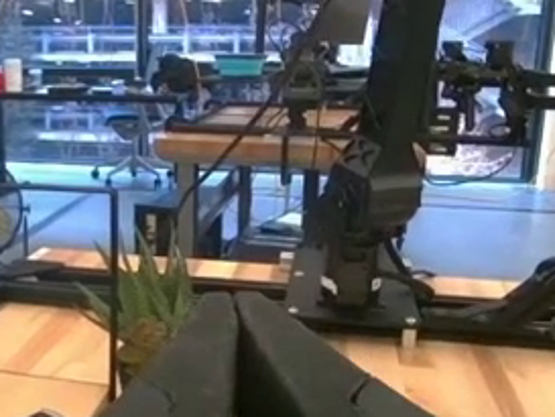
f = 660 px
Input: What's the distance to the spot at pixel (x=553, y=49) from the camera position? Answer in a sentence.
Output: Along the camera's viewing axis, the spot at pixel (x=553, y=49) is 453.0cm out.
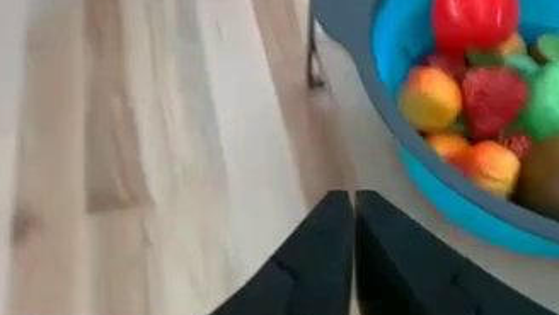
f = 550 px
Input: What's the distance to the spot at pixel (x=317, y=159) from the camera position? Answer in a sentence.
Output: Along the camera's viewing axis, the spot at pixel (x=317, y=159) is 35.9cm out.
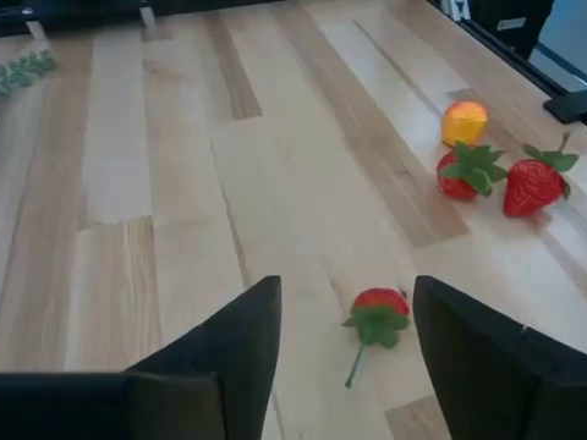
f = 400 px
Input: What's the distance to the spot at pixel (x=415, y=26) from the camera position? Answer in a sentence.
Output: Along the camera's viewing axis, the spot at pixel (x=415, y=26) is 40.5cm out.
